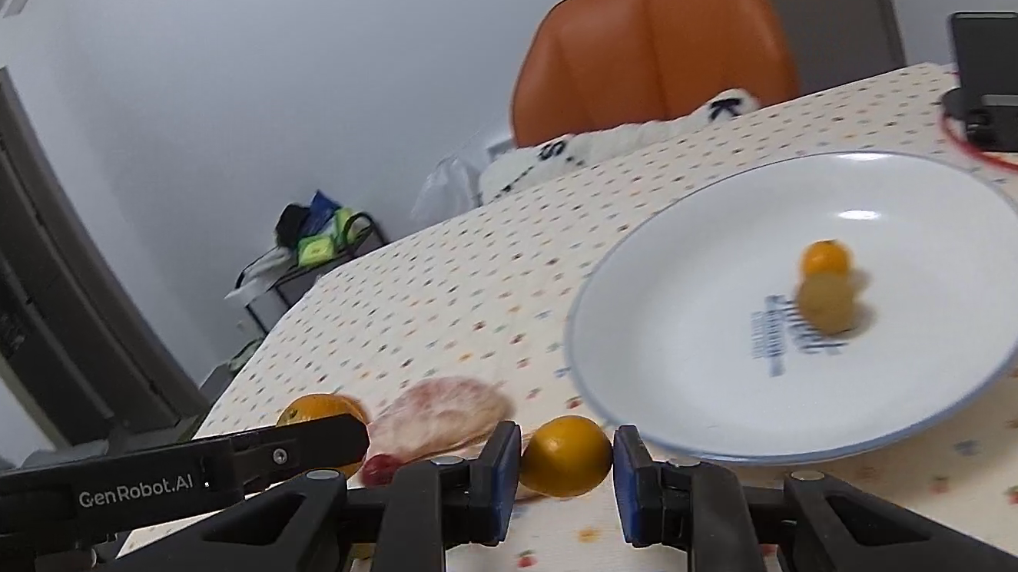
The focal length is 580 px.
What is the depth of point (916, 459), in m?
0.166
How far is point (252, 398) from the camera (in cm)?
43.8
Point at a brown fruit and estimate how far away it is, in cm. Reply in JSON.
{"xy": [824, 295], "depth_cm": 21.9}
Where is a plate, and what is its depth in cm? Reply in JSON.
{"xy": [688, 337], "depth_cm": 26.7}
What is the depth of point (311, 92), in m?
1.746
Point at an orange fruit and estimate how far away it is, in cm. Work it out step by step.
Pixel: (568, 455)
Endpoints: (565, 415), (565, 497)
Size in pixels = 497 - 415 = 82 px
Physical size ≈ 1.9 cm
Depth = focal length * physical size / size in pixels = 580 * 1.9 / 82 = 13.4 cm
